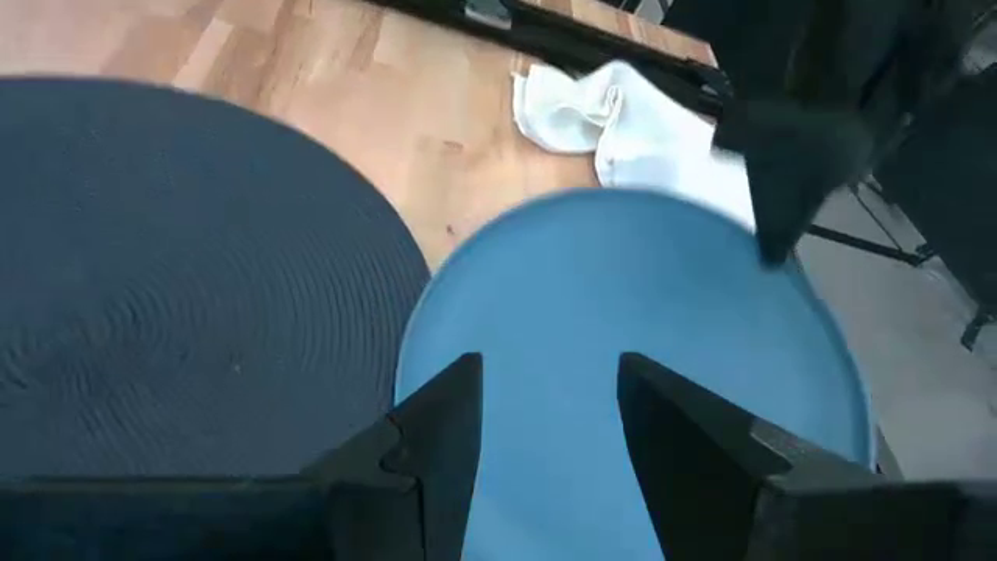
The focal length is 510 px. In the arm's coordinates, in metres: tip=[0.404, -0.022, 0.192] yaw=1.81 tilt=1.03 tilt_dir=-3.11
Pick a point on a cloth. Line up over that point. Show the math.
Cloth: pixel (603, 114)
Where the gripper would land: (398, 531)
Error right in the image ≈ 0.147 m
Error up in the image ≈ 0.377 m
Image right, in the arm's axes = (cos(yaw), sin(yaw)) = (cos(1.81), sin(1.81)) = (-0.237, 0.972)
Image up, in the arm's axes = (-sin(yaw), cos(yaw)) = (-0.972, -0.237)
Move = error right × image right + error up × image up = 0.147 × (-0.237, 0.972) + 0.377 × (-0.972, -0.237) = (-0.401, 0.054) m
Goal = tip + move = (0.404, -0.022) + (-0.401, 0.054) = (0.003, 0.032) m
Distance to move = √((-0.401)² + 0.054²) = 0.405 m
Lined up before moving (within 0.02 m)? 0.405 ≥ 0.02, so no
